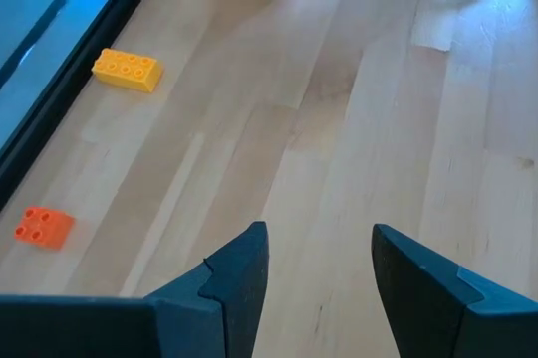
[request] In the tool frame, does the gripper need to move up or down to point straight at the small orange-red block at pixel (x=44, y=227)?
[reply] Down.
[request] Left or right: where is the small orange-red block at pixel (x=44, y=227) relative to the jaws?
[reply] Left.
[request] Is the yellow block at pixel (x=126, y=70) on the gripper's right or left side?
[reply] Left.
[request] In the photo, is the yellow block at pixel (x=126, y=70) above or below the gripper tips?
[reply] Above.
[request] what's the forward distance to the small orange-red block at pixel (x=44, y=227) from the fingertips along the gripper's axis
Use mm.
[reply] 154 mm.
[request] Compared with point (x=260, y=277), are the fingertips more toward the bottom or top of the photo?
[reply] Top.
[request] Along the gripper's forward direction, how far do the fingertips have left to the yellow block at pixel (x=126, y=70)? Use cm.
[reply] 27 cm.
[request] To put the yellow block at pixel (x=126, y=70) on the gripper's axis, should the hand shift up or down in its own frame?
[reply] Up.
